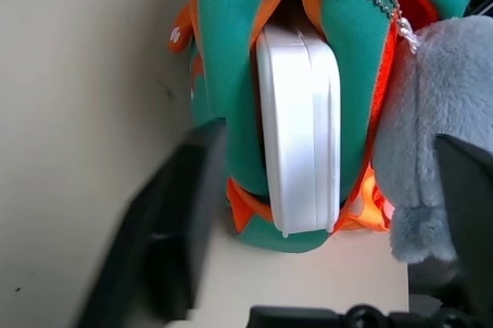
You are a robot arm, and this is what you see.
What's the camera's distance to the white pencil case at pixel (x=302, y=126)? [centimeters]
17.3
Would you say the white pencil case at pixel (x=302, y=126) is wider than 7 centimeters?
no
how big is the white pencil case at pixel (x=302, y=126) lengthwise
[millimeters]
100
